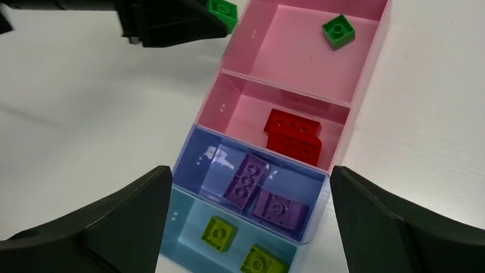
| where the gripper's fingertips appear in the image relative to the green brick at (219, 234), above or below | above |
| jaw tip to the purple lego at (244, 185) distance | 9.9 inches |
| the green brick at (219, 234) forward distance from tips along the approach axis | 2.9 inches |
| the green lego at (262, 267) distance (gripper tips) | 9.9 inches |
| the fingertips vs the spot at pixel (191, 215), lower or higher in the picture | higher |
